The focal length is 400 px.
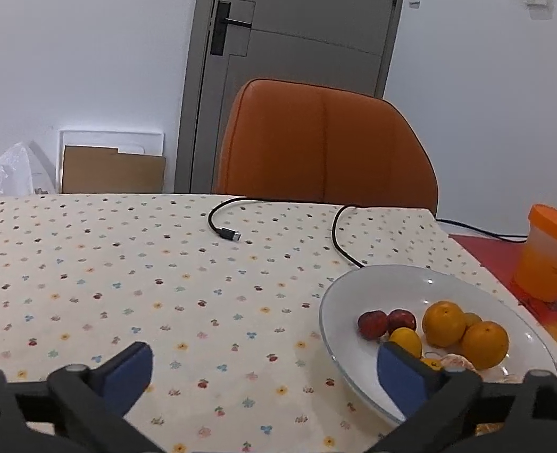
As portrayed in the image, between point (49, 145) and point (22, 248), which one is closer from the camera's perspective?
point (22, 248)

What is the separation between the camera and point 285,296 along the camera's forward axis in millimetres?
352

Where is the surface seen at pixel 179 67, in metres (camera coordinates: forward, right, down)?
(1.532, -0.408, -0.671)

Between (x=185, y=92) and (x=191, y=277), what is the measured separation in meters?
1.389

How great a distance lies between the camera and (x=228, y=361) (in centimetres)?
27.0

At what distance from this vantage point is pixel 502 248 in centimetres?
57.8

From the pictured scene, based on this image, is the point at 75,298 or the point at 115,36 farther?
the point at 115,36

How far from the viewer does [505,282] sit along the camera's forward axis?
472 millimetres

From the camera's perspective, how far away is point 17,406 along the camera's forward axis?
0.217 feet

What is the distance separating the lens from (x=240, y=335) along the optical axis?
298 millimetres

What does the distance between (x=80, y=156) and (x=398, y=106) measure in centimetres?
138.4

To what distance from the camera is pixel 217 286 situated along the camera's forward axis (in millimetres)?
348

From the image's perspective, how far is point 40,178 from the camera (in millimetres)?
1374

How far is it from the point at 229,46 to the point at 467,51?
3.069ft

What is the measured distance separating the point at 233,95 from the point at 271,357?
4.931ft

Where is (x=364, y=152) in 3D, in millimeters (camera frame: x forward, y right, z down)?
(769, 171, -148)

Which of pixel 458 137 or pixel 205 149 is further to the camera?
pixel 205 149
